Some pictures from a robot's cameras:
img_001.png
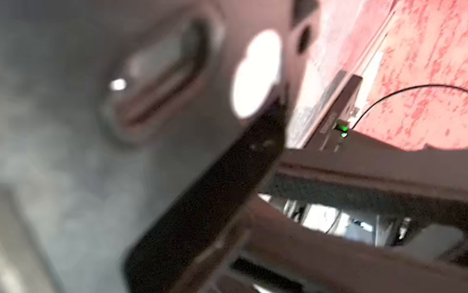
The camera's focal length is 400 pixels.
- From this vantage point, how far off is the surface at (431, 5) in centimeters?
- 55.3 centimetres.
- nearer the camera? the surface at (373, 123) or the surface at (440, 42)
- The surface at (440, 42).
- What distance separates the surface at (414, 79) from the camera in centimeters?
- 60.5 centimetres.
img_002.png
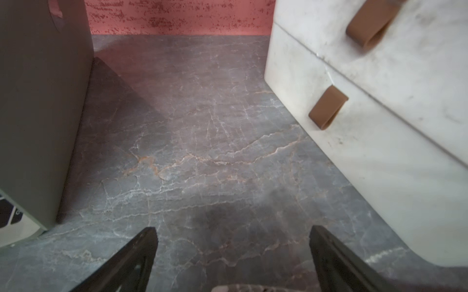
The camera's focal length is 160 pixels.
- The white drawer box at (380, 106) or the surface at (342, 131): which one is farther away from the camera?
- The surface at (342, 131).
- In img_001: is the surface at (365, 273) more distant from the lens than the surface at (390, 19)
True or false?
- False.
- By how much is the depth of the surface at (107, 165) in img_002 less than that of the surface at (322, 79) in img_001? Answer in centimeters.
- 11.1 centimetres.
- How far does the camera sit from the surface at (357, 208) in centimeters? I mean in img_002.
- 15.3 centimetres.
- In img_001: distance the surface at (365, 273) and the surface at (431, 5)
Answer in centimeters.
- 56.2 centimetres.
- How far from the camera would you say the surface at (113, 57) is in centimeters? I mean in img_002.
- 30.8 centimetres.
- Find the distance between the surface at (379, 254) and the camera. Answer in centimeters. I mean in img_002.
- 13.2 centimetres.
